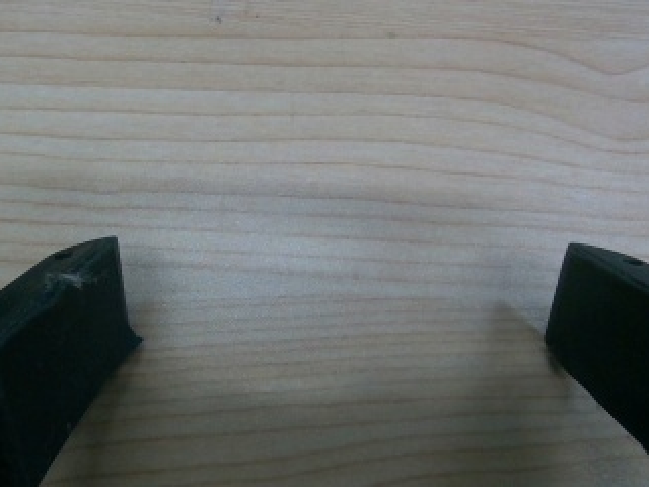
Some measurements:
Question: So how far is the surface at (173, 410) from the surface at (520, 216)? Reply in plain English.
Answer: The straight-line distance between the surface at (173, 410) and the surface at (520, 216) is 3.6 inches.

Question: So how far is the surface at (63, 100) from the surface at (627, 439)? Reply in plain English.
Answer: The straight-line distance between the surface at (63, 100) and the surface at (627, 439) is 6.2 inches.

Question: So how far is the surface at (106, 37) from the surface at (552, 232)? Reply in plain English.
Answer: The straight-line distance between the surface at (106, 37) and the surface at (552, 232) is 5.4 inches.

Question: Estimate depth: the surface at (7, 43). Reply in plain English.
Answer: The photo places the surface at (7, 43) at a depth of 5.0 inches.

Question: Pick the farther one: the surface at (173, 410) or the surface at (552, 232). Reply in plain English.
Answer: Between the surface at (173, 410) and the surface at (552, 232), the greater distance from the camera belongs to the surface at (552, 232).

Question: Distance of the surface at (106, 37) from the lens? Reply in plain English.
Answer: From the viewpoint of this photo, the surface at (106, 37) is 5.1 inches away.

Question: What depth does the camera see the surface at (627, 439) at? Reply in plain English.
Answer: The distance between the camera and the surface at (627, 439) comes out to 3.6 inches.

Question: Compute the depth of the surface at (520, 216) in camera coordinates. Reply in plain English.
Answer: The camera depth at the surface at (520, 216) is 4.4 inches.

